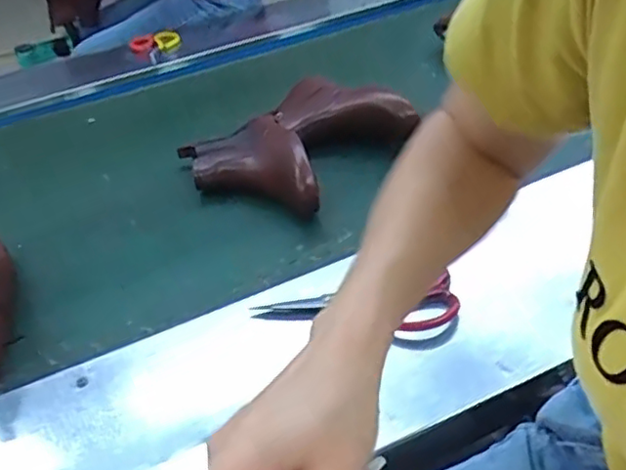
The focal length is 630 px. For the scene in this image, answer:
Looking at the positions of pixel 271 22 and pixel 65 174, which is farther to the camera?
pixel 271 22

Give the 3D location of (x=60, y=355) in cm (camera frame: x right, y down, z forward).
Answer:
(-27.7, 13.2, 67.1)

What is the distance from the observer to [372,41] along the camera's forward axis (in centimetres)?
139.1

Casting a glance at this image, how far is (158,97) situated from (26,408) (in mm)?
776

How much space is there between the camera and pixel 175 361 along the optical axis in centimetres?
60.6

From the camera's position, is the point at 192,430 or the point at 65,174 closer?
the point at 192,430

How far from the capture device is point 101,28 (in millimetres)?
1462

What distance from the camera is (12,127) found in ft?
3.633

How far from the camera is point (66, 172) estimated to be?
111.6cm

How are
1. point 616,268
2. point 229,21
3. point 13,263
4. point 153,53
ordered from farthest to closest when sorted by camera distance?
point 229,21 > point 153,53 > point 13,263 > point 616,268

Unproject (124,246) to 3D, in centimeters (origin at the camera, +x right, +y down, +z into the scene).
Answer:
(-25.5, 1.6, 83.2)

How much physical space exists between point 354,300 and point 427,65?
0.882m

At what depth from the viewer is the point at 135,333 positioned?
694mm

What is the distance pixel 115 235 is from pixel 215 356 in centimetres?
32.7

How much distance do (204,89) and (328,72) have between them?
27.7 centimetres

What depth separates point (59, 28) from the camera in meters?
1.524

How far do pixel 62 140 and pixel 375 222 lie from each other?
914 millimetres

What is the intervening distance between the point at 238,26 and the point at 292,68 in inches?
8.59

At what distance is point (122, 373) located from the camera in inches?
23.67

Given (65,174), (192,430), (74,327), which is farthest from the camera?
(65,174)

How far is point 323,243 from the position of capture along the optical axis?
781 mm

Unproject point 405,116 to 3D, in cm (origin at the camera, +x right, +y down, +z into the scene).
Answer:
(13.3, -17.1, 91.6)

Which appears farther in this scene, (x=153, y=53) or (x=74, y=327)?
(x=153, y=53)
